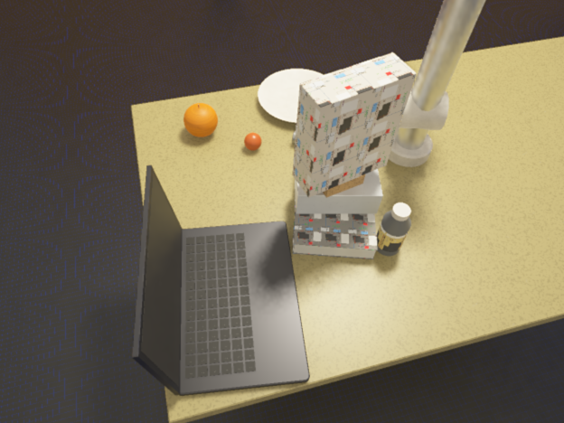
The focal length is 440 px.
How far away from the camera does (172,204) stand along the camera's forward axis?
35.67 inches

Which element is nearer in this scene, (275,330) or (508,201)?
(275,330)

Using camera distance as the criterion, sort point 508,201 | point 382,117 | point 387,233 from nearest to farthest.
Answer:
point 382,117 < point 387,233 < point 508,201

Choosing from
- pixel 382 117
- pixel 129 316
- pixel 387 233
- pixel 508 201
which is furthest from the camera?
pixel 129 316

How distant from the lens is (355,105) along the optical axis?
648 millimetres

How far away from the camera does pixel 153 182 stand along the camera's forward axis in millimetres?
699

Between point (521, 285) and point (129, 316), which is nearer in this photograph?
point (521, 285)

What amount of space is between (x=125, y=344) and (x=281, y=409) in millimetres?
583

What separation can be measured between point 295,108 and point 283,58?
1.582 meters

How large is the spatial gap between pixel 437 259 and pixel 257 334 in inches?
14.70

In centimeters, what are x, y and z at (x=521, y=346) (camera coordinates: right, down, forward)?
(84.5, 47.6, 158.7)

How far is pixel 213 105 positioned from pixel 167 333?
619 millimetres

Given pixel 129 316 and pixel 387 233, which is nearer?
pixel 387 233

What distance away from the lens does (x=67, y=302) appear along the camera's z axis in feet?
5.317

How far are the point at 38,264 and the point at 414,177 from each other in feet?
4.822

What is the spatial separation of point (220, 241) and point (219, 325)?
6.56 inches

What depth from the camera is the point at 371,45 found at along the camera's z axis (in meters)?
2.638

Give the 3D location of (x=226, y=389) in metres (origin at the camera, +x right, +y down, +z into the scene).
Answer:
(-0.087, 0.276, 0.687)

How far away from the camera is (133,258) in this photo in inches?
68.41

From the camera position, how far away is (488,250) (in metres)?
0.867

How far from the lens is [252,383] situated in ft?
2.271

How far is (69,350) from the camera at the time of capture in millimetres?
1518

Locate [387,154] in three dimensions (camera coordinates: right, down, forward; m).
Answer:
(0.188, -0.103, 0.798)
